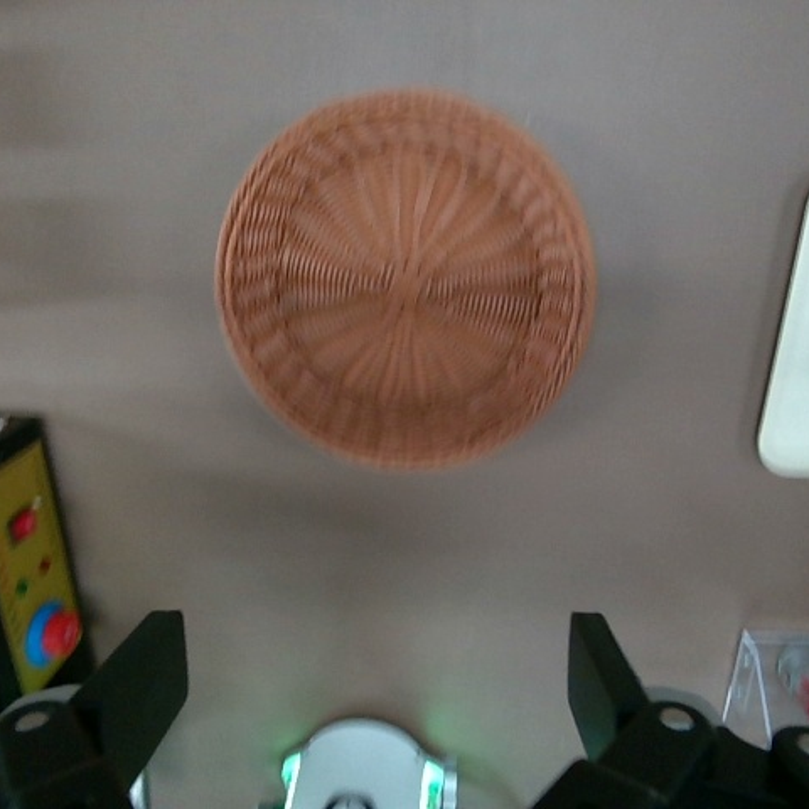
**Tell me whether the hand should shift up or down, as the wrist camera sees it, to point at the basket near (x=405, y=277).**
up

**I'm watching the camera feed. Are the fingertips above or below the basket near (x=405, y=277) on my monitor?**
below

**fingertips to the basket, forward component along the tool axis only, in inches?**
15.6 inches

